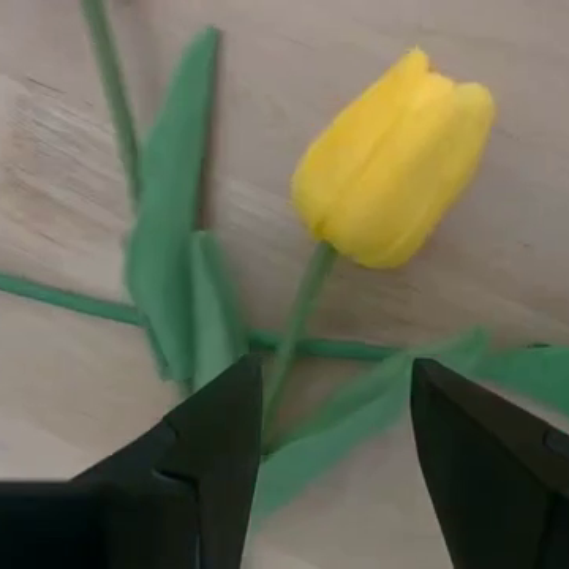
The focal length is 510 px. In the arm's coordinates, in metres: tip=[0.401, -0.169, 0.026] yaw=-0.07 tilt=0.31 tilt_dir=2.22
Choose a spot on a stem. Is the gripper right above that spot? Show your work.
Stem: at (323, 258)
Where the gripper would land: (352, 345)
Error right in the picture: about -0.008 m
Error up in the picture: about 0.023 m
Picture right, in the arm's axes = (cos(yaw), sin(yaw)) = (cos(-0.07), sin(-0.07)) = (0.998, -0.070)
Picture up, in the arm's axes = (-sin(yaw), cos(yaw)) = (0.070, 0.998)
Move = error right * picture right + error up * picture up = -0.008 * (0.998, -0.070) + 0.023 * (0.070, 0.998) = (-0.006, 0.024) m
New position = tip + move = (0.401, -0.169) + (-0.006, 0.024) = (0.395, -0.145) m
Length of the move = sqrt((-0.006)^2 + 0.024^2) = 0.025 m
Lined up (within 0.02 m)? 0.025 >= 0.02, so no
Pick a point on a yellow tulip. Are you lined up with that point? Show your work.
Yellow tulip: at (386, 168)
Where the gripper would land: (352, 345)
Error right in the picture: about 0.009 m
Error up in the picture: about 0.043 m
Picture right, in the arm's axes = (cos(yaw), sin(yaw)) = (cos(-0.07), sin(-0.07)) = (0.998, -0.070)
Picture up, in the arm's axes = (-sin(yaw), cos(yaw)) = (0.070, 0.998)
Move = error right * picture right + error up * picture up = 0.009 * (0.998, -0.070) + 0.043 * (0.070, 0.998) = (0.012, 0.042) m
New position = tip + move = (0.401, -0.169) + (0.012, 0.042) = (0.413, -0.127) m
Length of the move = sqrt(0.012^2 + 0.042^2) = 0.044 m
Lined up (within 0.02 m)? 0.044 >= 0.02, so no
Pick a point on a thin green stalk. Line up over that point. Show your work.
Thin green stalk: at (105, 48)
Where the gripper would land: (352, 345)
Error right in the picture: about -0.068 m
Error up in the picture: about 0.078 m
Picture right, in the arm's axes = (cos(yaw), sin(yaw)) = (cos(-0.07), sin(-0.07)) = (0.998, -0.070)
Picture up, in the arm's axes = (-sin(yaw), cos(yaw)) = (0.070, 0.998)
Move = error right * picture right + error up * picture up = -0.068 * (0.998, -0.070) + 0.078 * (0.070, 0.998) = (-0.062, 0.083) m
New position = tip + move = (0.401, -0.169) + (-0.062, 0.083) = (0.339, -0.086) m
Length of the move = sqrt((-0.062)^2 + 0.083^2) = 0.104 m
Lined up to begin with (within 0.02 m)? 0.104 >= 0.02, so no
